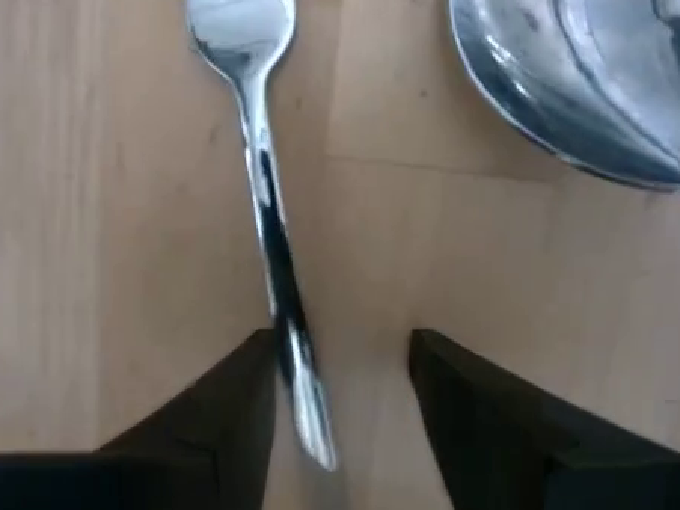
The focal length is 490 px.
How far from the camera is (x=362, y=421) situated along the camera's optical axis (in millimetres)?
100

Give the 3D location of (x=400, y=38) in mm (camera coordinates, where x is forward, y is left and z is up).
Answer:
(86, -10, 38)

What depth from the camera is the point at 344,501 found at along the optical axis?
4.09 inches

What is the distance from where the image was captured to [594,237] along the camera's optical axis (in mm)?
94

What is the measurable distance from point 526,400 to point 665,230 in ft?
0.15

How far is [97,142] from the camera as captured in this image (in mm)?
89

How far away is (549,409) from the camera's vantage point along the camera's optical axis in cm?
7.3

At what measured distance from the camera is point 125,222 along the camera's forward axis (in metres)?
0.09

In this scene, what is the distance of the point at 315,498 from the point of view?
0.10 metres

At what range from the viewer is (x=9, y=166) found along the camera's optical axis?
90 mm

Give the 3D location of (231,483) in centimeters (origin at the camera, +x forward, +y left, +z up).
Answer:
(6.5, 1.5, -3.2)

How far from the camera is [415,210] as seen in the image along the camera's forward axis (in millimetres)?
92

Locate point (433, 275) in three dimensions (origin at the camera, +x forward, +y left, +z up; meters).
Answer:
(0.095, -0.017, -0.004)

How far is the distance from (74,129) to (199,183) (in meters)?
0.03

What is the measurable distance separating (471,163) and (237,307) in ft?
0.17

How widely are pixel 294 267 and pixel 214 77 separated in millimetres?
38

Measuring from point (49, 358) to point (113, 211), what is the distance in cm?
3.6
